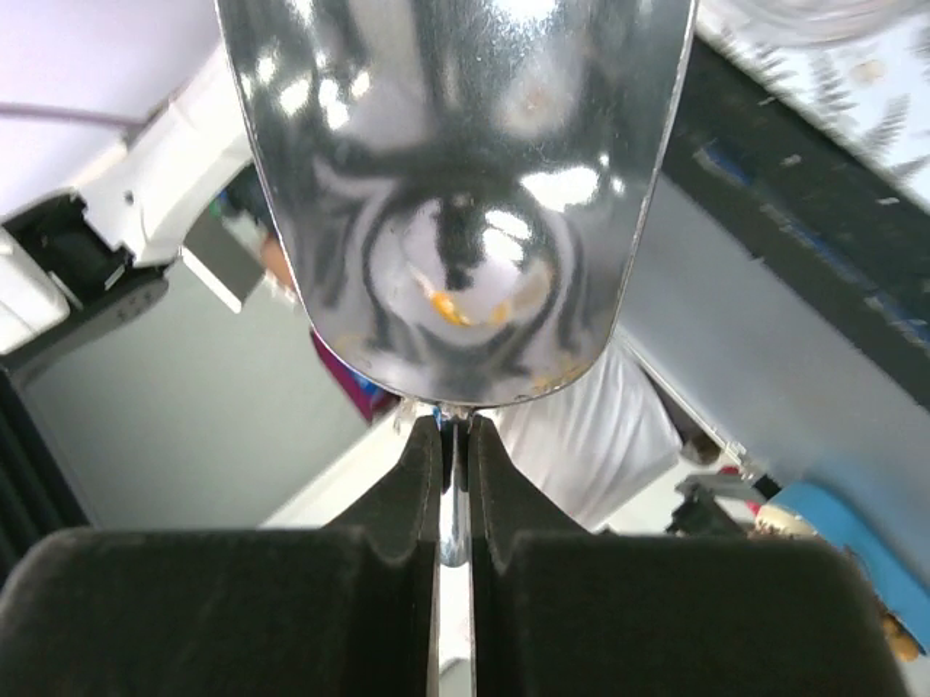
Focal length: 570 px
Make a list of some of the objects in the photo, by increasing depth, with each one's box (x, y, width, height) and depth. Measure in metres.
- white patterned cloth: [698, 6, 232, 205]; 0.235 m
- white plastic bag: [439, 338, 243, 331]; 1.022 m

